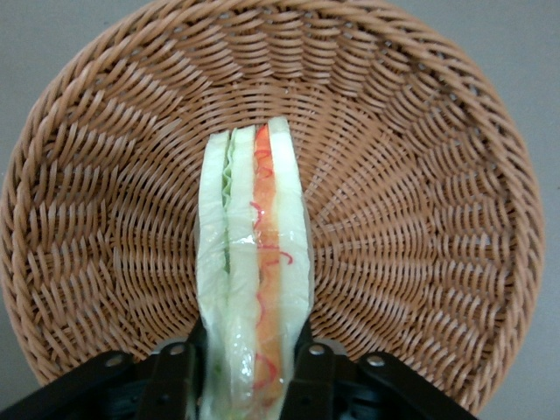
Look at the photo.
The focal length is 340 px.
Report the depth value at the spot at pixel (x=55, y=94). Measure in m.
About 0.168 m.
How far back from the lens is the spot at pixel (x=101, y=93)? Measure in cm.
Approximately 17.6 cm.
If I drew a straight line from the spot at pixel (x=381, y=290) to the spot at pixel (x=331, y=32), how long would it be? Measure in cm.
Approximately 15.8 cm.
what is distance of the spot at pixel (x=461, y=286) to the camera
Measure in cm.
Depth: 21.1 cm.
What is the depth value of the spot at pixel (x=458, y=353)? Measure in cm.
The camera is 20.5 cm from the spot at pixel (x=458, y=353).
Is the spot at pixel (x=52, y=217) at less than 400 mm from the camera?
Yes.
